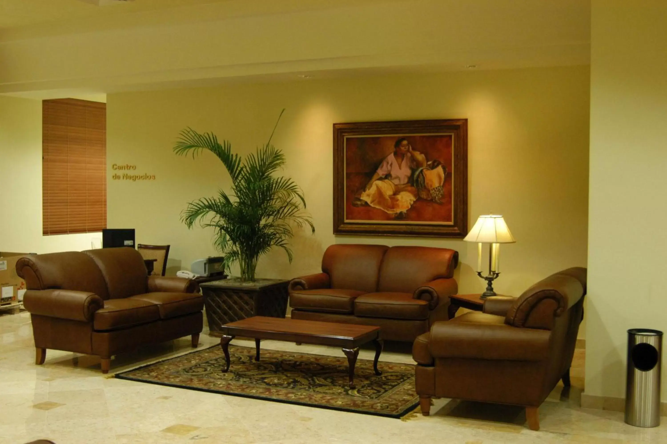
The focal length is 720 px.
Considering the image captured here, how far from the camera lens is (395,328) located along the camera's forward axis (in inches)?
279

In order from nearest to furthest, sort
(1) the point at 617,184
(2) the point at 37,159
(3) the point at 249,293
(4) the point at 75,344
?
(1) the point at 617,184 → (4) the point at 75,344 → (3) the point at 249,293 → (2) the point at 37,159

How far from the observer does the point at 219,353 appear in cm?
718

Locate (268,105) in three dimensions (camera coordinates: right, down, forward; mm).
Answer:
(-810, -1457, 8977)

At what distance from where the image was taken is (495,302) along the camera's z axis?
5992 millimetres

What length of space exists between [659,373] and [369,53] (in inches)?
163

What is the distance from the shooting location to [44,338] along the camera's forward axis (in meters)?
6.70

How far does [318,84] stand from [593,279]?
4426 mm

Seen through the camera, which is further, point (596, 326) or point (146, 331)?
point (146, 331)

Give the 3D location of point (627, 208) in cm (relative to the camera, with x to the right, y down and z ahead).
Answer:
(217, -10, 531)

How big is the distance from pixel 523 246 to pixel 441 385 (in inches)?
122

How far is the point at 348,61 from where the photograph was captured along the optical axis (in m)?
7.61

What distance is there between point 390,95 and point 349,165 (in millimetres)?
948

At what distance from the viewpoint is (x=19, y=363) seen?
6777 millimetres

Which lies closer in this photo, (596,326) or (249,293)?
(596,326)

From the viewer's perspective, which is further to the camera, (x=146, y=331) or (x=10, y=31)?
(x=10, y=31)

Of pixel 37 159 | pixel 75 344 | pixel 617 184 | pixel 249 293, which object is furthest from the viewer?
pixel 37 159

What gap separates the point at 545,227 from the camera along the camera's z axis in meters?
7.66

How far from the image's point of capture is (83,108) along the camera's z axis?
38.8 feet

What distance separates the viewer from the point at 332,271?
8.20m

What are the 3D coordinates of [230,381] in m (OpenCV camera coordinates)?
(-0.88, 1.36, 6.11)

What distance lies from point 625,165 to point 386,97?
3554 millimetres

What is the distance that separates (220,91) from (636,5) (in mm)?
5457
